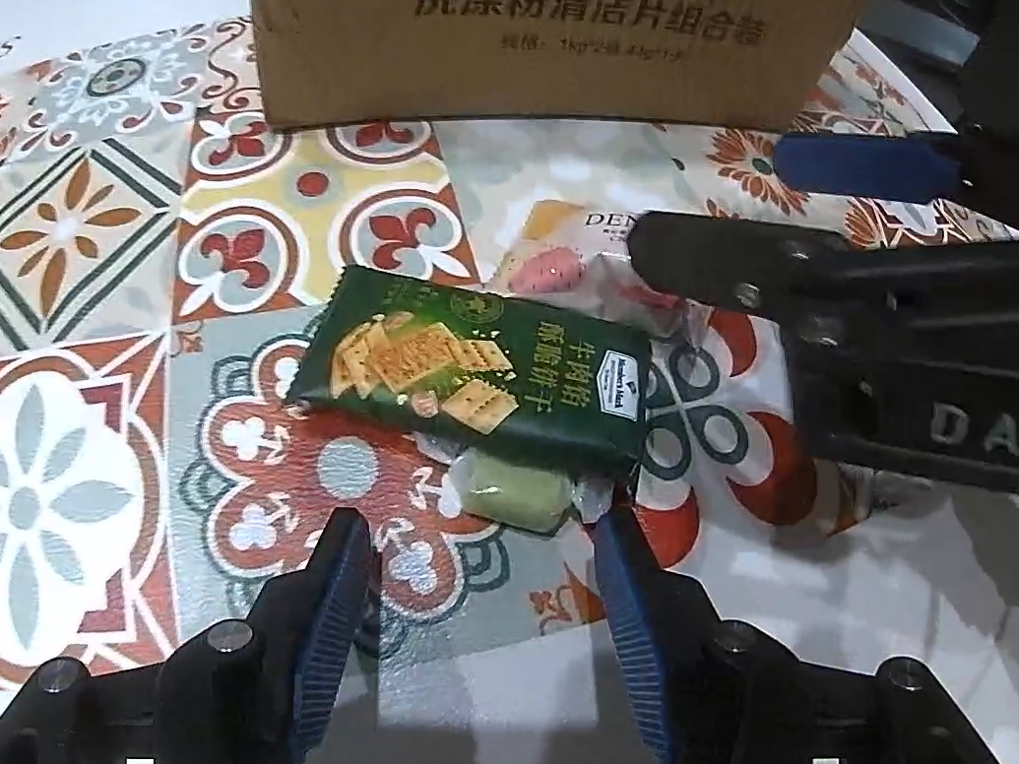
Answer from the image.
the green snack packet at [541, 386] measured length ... 8.2 cm
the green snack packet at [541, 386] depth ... 14.0 cm
